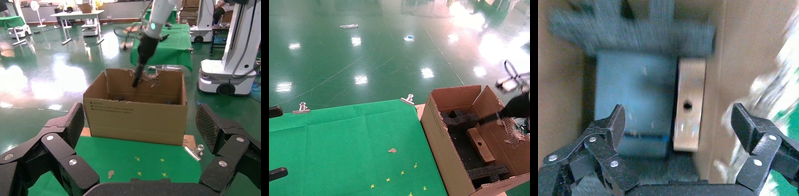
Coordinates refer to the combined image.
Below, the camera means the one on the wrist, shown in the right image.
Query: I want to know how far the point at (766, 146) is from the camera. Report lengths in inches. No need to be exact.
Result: 4
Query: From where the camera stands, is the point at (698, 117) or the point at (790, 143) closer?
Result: point at (790, 143)
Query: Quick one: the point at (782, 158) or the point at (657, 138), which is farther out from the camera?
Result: point at (657, 138)
